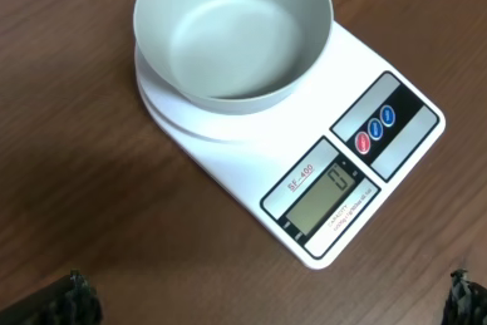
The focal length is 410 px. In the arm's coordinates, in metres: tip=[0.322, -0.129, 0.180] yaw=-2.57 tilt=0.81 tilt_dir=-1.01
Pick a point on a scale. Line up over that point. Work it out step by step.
Scale: at (311, 158)
Where the gripper would land: (267, 309)
Offset right in the image: about 0.029 m
Offset up in the image: about 0.098 m
Image right, in the arm's axes = (cos(yaw), sin(yaw)) = (cos(-2.57), sin(-2.57)) = (-0.841, -0.541)
Image up, in the arm's axes = (-sin(yaw), cos(yaw)) = (0.541, -0.841)
Move = offset right * image right + offset up * image up = 0.029 * (-0.841, -0.541) + 0.098 * (0.541, -0.841) = (0.029, -0.098) m
New position = tip + move = (0.322, -0.129) + (0.029, -0.098) = (0.351, -0.227) m
Distance to move = sqrt(0.029^2 + (-0.098)^2) = 0.102 m
Lined up to begin with (within 0.02 m)? 0.102 >= 0.02, so no
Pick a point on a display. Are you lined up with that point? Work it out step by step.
Display: at (334, 185)
Where the gripper would land: (267, 309)
Offset right in the image: about 0.044 m
Offset up in the image: about 0.081 m
Image right, in the arm's axes = (cos(yaw), sin(yaw)) = (cos(-2.57), sin(-2.57)) = (-0.841, -0.541)
Image up, in the arm's axes = (-sin(yaw), cos(yaw)) = (0.541, -0.841)
Move = offset right * image right + offset up * image up = 0.044 * (-0.841, -0.541) + 0.081 * (0.541, -0.841) = (0.007, -0.092) m
New position = tip + move = (0.322, -0.129) + (0.007, -0.092) = (0.329, -0.221) m
Distance to move = sqrt(0.007^2 + (-0.092)^2) = 0.092 m
Lined up (within 0.02 m)? 0.092 >= 0.02, so no
